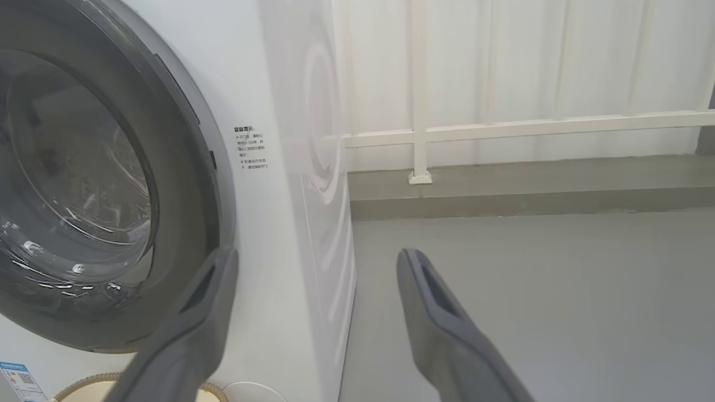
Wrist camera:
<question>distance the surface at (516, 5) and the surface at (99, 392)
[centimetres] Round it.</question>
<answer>137cm</answer>
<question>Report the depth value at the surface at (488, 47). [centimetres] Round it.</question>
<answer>127cm</answer>
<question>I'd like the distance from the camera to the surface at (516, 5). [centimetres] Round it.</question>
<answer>123cm</answer>
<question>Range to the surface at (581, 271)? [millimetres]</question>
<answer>995mm</answer>
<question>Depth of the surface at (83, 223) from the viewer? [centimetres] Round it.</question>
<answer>52cm</answer>
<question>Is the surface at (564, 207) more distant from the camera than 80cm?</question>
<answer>yes</answer>
